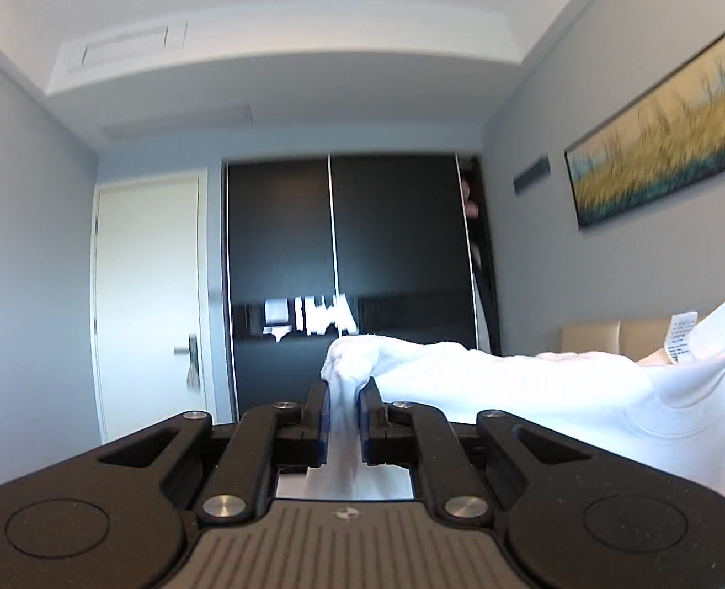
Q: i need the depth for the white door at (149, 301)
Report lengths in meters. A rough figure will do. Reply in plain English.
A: The depth is 2.4m.
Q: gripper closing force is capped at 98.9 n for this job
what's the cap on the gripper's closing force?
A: the closing force is capped at 98.9 n.
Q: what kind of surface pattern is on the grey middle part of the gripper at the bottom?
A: straight parallel ridges
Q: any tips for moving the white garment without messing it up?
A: grip it gently and lift slowly so it doesn't snag
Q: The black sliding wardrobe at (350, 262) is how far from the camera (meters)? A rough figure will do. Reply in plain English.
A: 2.6m.
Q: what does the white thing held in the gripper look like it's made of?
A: soft fabric
